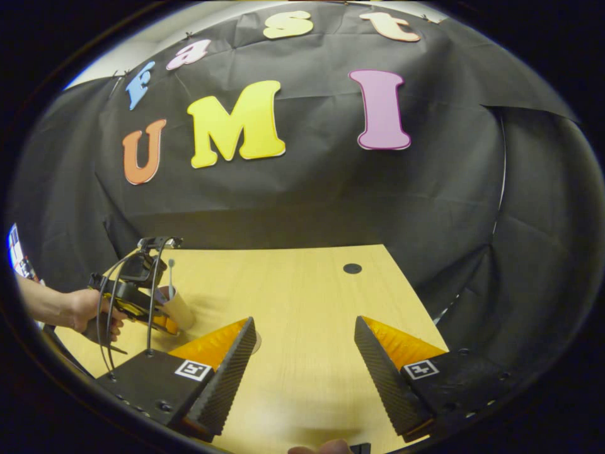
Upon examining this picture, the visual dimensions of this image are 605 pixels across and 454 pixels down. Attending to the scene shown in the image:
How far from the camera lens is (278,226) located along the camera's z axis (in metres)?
0.68

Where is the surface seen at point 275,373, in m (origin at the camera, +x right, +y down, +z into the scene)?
(-0.048, 0.274, 0.250)

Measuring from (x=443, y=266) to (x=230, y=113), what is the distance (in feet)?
3.19

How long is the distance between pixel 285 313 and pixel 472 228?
66.9 cm

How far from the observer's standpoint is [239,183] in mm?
644

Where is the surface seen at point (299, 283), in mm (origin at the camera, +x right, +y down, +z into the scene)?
(-8, 163, 500)

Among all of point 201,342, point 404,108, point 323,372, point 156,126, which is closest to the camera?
point 201,342

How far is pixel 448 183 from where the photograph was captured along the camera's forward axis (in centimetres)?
51.9

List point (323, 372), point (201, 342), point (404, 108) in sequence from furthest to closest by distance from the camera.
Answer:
1. point (404, 108)
2. point (323, 372)
3. point (201, 342)

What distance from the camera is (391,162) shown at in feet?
1.79

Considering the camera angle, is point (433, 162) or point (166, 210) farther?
point (166, 210)

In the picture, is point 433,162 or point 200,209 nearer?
point 433,162

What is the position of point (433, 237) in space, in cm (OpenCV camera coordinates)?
(44.8, 3.7, 58.8)

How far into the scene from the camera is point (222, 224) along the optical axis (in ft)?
2.28

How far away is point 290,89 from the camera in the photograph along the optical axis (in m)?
0.51

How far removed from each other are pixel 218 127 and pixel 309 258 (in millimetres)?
600

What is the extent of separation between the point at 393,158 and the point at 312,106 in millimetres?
305

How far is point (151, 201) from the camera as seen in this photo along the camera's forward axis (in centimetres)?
69.1

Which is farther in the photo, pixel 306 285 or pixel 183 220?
pixel 183 220

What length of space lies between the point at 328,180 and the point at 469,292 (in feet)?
2.47

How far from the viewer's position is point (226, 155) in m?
0.62

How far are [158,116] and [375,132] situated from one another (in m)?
0.88

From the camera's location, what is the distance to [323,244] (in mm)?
692
